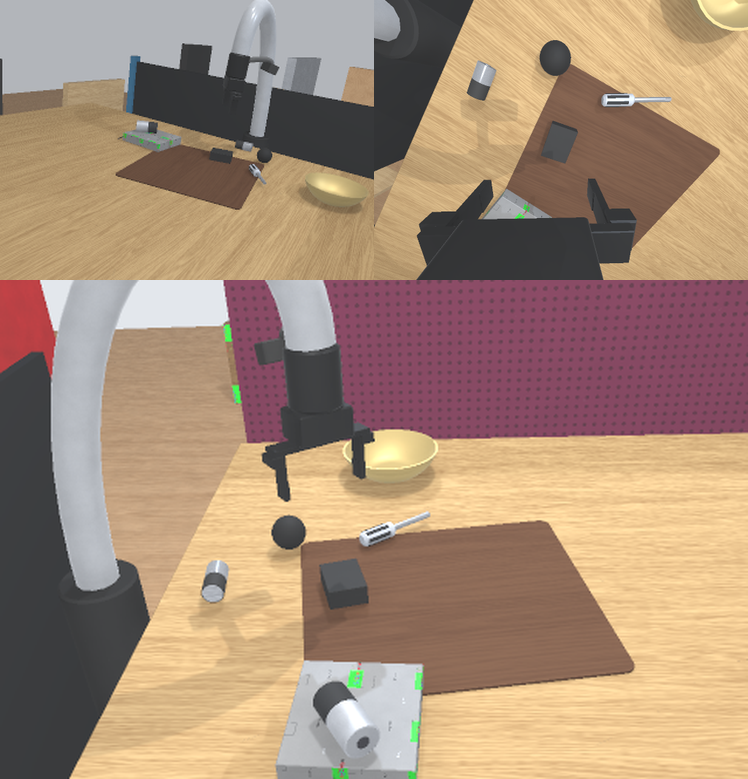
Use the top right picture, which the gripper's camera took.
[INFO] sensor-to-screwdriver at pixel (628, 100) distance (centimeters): 22.1
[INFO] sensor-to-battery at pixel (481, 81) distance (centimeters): 21.1
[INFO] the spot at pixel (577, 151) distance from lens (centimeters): 26.9
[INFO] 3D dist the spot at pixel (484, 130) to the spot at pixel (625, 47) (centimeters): 26.2
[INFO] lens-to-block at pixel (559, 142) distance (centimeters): 23.8
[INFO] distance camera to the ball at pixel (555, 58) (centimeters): 18.3
